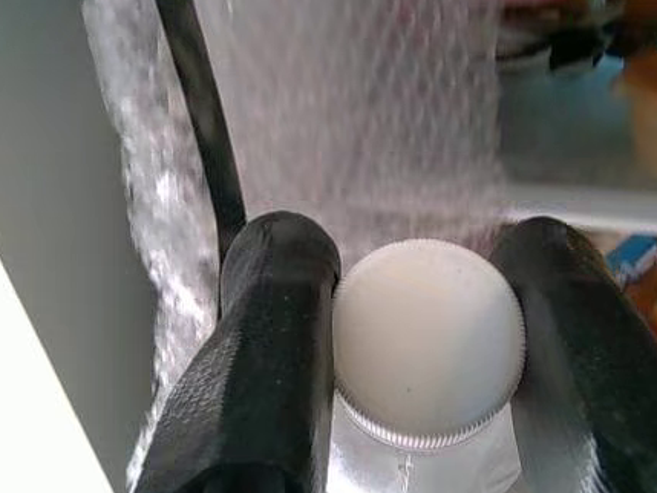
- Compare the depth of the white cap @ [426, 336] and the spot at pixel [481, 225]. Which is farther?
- the spot at pixel [481, 225]
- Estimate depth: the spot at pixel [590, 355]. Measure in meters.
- 0.064 meters
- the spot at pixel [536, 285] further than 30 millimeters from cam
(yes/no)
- yes
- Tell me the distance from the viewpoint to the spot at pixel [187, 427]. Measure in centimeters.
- 6.0 centimeters
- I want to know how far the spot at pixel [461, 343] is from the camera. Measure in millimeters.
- 82 millimeters
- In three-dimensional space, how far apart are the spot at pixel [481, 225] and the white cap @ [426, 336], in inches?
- 9.2 inches
